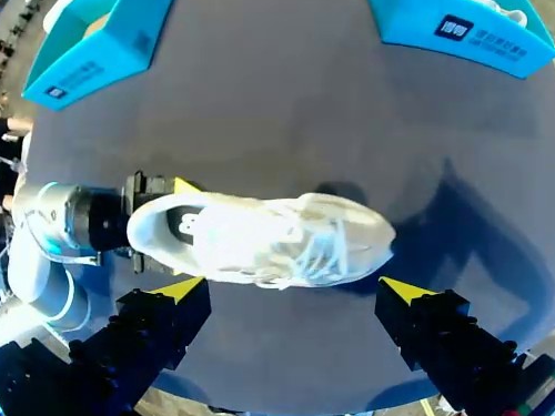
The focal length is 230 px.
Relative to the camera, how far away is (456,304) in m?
0.065

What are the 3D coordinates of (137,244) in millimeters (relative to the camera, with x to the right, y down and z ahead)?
(-142, 38, 204)

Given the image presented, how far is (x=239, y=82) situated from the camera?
0.303m

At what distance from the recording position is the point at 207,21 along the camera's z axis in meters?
0.311

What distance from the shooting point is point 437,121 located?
10.44 inches

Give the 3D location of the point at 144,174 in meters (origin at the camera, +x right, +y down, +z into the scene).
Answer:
(-0.211, -0.050, 0.325)

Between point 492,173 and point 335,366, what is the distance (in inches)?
15.49

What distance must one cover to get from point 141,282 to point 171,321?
33.0 cm

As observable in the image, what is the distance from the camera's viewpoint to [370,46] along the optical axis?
0.904ft

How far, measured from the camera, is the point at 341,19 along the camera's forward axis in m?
0.280

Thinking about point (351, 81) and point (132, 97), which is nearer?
point (351, 81)

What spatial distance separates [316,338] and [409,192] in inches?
9.48

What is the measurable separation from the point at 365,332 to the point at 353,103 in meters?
0.323

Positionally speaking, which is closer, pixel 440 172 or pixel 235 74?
pixel 440 172

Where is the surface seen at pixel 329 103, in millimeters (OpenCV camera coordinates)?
(68, -140, 287)

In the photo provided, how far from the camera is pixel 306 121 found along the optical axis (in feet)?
0.957

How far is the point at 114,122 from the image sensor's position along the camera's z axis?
33.6 centimetres

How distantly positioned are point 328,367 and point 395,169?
309 millimetres

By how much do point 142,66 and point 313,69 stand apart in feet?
1.001

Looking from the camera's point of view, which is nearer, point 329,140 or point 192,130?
point 329,140

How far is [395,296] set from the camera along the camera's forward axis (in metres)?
0.087
